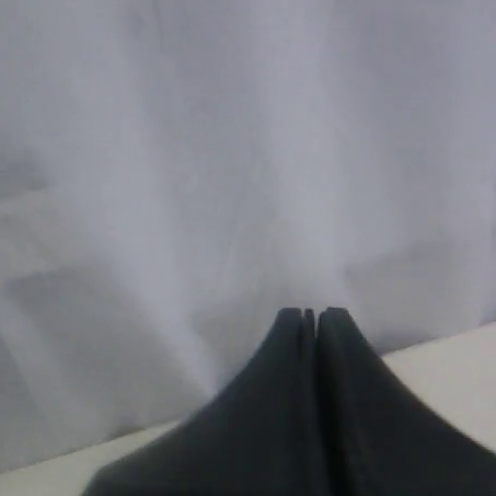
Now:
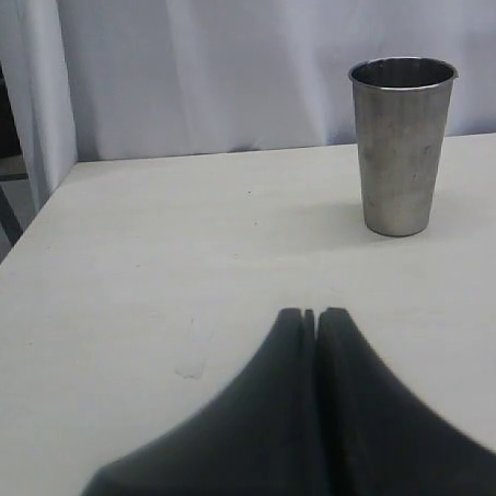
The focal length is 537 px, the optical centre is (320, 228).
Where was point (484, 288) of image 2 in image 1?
out of view
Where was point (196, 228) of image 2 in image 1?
out of view
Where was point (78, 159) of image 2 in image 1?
out of view
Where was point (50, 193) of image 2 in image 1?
out of view
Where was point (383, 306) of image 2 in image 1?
out of view
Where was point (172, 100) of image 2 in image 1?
[49, 407]
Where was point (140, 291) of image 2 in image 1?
out of view
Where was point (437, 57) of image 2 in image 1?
[334, 298]
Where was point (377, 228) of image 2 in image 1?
out of view
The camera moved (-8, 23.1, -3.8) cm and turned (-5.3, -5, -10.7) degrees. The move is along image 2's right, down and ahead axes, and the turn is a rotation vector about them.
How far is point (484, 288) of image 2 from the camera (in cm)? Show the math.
Match in image 1: out of view, so can't triangulate
Estimated depth ~ 42.4 cm
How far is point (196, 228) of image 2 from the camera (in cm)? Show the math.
Match in image 1: out of view, so can't triangulate
Estimated depth ~ 52.5 cm
